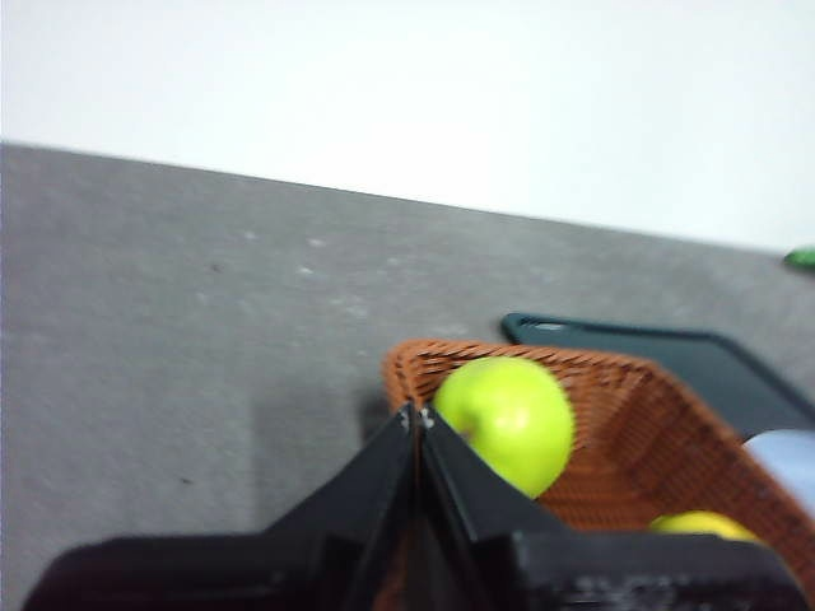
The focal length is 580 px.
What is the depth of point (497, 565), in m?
0.062
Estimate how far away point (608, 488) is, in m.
0.343
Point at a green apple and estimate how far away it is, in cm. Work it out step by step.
Position in the image: (508, 421)
Opposite edges: (464, 364), (565, 465)
Size in the image = √((565 − 464)² + (465 − 364)²) = 143 px
True size ≈ 6.9 cm
Depth = focal length × true size / size in the image = 580 × 6.9 / 143 = 28.0 cm
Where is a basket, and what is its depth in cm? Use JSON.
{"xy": [637, 434], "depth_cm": 36.7}
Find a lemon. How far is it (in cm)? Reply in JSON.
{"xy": [703, 522], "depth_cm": 25.7}
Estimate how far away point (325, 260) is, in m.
0.568
